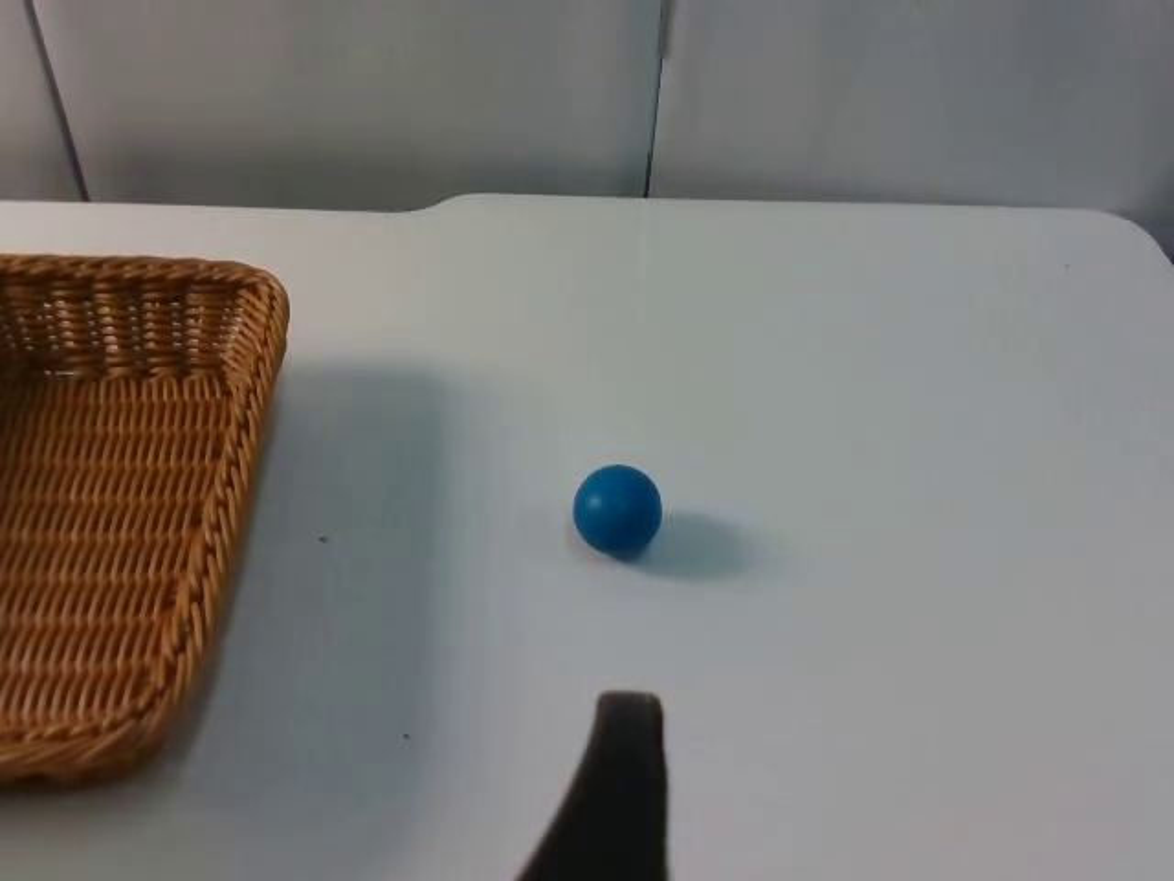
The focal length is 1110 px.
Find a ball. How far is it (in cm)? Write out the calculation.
Pixel: (617, 509)
Opposite edges: (578, 488), (656, 532)
Apparent size = sqrt((656 - 578)^2 + (532 - 488)^2) = 90 px
True size: about 4.3 cm
Depth = focal length * true size / apparent size = 1110 * 4.3 / 90 = 53.0 cm
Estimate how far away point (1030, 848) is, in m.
0.448
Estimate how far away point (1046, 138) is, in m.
0.806
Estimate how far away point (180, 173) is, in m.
0.811
